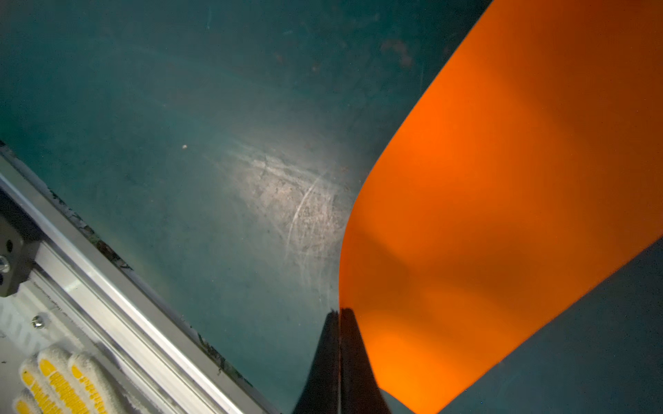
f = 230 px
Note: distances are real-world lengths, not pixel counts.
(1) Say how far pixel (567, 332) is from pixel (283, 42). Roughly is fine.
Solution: 19 centimeters
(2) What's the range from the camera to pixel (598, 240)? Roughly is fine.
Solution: 10 centimeters
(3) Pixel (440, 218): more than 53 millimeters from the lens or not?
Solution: yes
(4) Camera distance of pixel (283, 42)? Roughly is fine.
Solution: 11 centimeters
